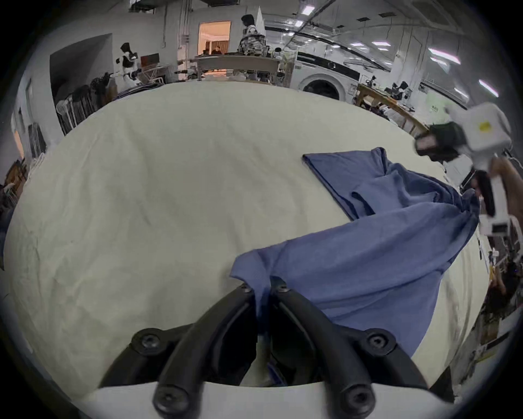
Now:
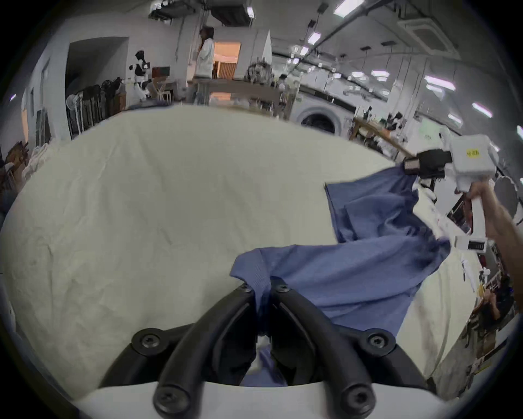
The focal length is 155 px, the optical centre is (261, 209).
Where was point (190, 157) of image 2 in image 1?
[177, 126]
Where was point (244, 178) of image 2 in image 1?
[240, 139]
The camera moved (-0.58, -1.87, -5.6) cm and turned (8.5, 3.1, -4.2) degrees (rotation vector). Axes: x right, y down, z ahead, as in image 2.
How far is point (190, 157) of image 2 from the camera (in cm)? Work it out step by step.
Match in image 1: (177, 126)
Lens distortion: too large to triangulate
Depth by eye ≈ 31.9 cm
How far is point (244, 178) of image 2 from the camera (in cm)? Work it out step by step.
Match in image 1: (240, 139)
Lens distortion: too large to triangulate
Depth by eye ≈ 30.4 cm
